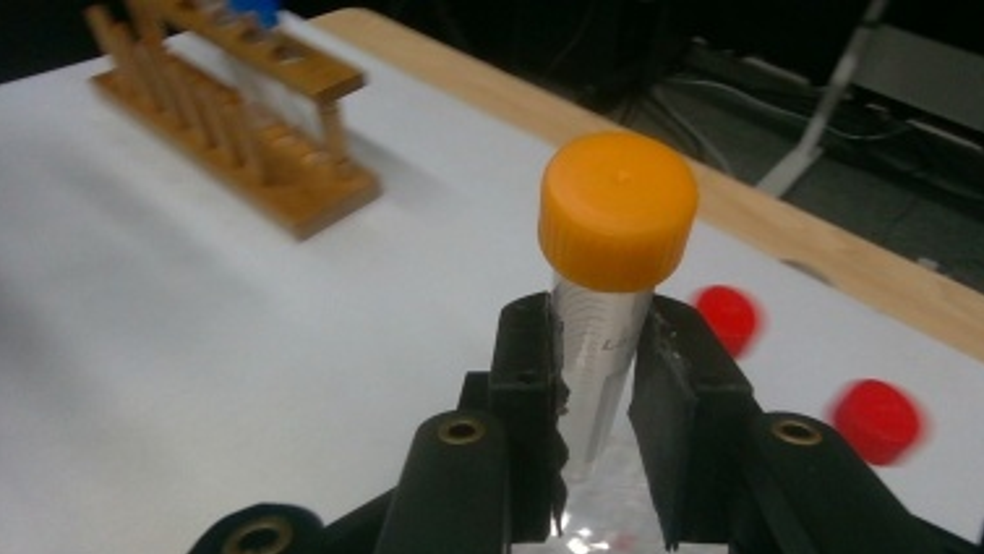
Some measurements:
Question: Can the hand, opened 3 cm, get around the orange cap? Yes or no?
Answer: Yes

